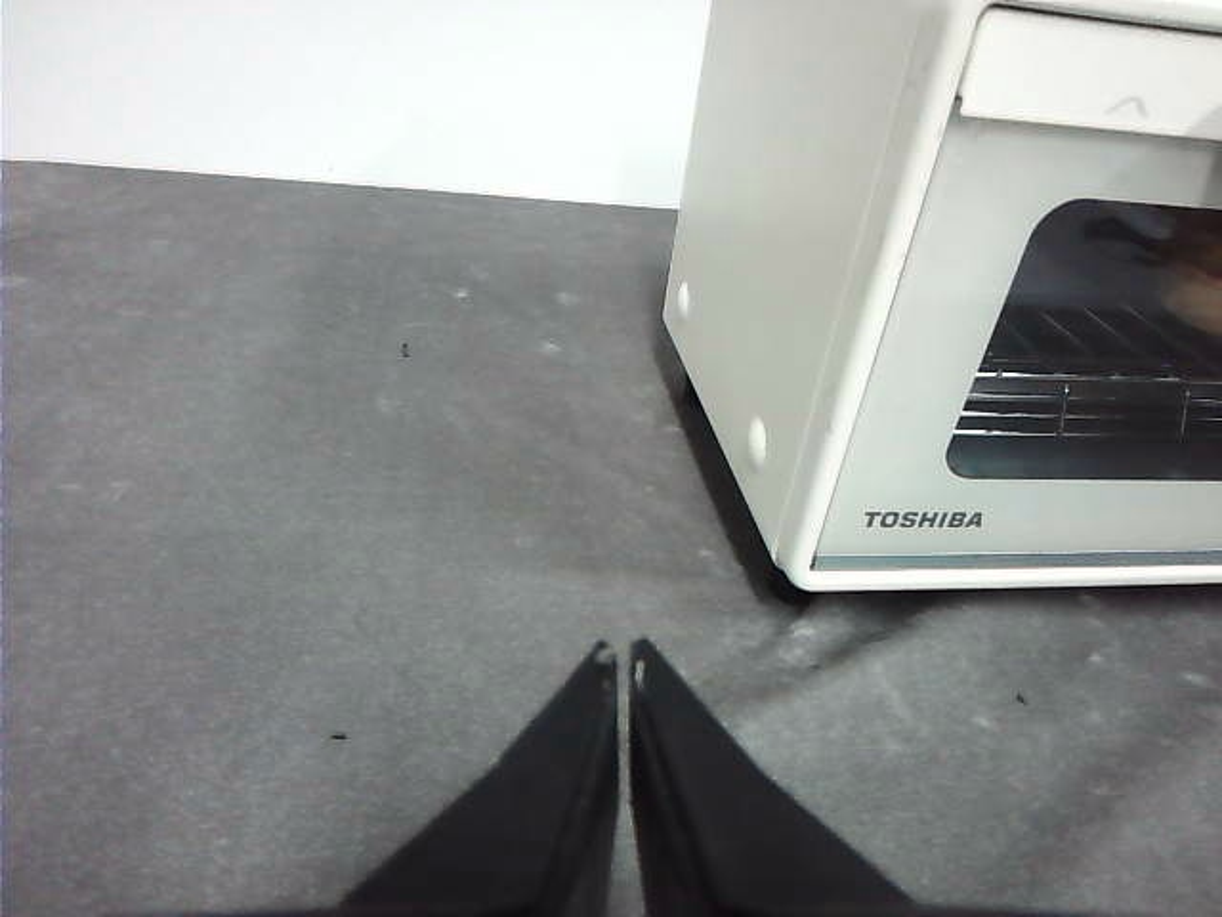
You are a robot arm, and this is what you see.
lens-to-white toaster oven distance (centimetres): 23.4
